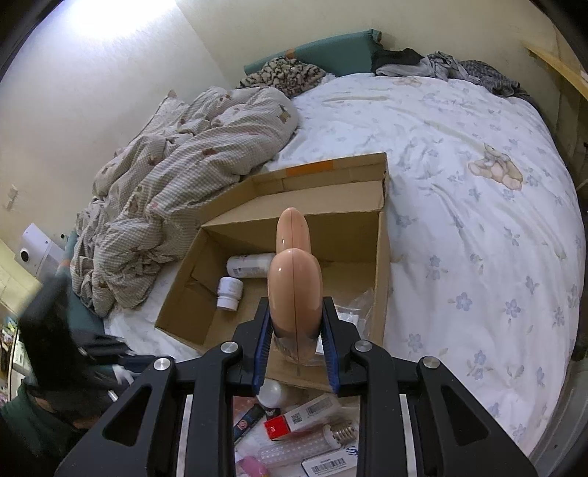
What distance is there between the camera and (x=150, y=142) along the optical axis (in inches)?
20.76

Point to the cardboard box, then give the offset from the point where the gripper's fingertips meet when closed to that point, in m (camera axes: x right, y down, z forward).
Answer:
[343, 235], offset (0.058, -0.047, 0.146)

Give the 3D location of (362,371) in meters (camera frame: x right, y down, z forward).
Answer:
(0.023, 0.045, 0.068)

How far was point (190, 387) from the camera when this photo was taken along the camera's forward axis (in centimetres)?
6.2

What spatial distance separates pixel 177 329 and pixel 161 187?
31.3 cm

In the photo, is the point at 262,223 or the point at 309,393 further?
the point at 262,223

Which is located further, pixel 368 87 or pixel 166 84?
pixel 166 84

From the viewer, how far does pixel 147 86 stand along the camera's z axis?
1024mm

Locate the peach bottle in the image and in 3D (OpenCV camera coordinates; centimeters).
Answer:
(294,279), at (0.0, 1.3, 8.4)

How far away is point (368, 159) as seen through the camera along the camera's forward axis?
0.366 metres

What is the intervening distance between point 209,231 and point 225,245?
3.7 centimetres

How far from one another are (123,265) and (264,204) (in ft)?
1.231

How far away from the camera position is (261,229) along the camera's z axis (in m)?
0.313

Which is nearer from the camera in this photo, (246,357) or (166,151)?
(246,357)

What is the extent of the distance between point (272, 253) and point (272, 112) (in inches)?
17.01

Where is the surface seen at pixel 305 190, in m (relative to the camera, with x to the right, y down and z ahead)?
(0.019, -0.102, 0.420)

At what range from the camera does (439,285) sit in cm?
23.5

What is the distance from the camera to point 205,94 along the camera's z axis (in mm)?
750

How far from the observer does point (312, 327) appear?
9.0cm
